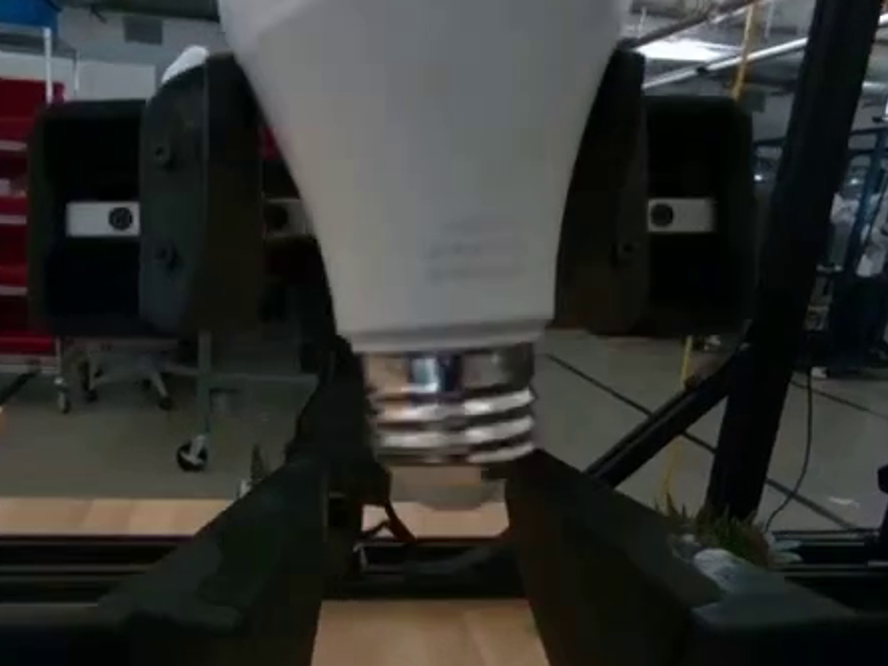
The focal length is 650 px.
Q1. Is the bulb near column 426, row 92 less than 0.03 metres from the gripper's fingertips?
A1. no

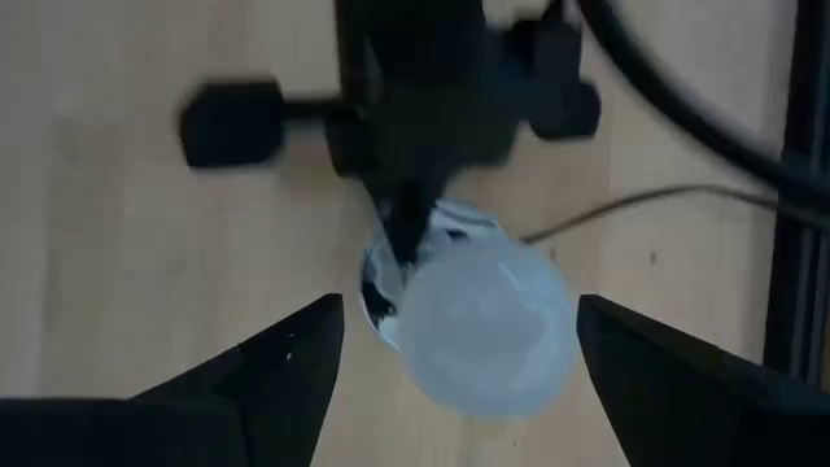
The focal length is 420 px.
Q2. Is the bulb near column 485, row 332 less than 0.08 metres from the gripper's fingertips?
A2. yes

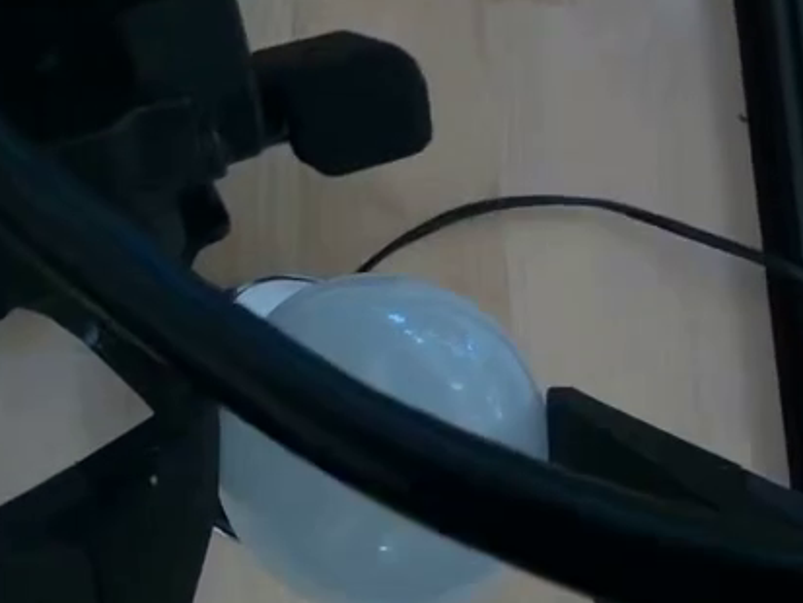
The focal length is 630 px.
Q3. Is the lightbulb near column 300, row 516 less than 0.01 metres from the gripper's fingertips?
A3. no

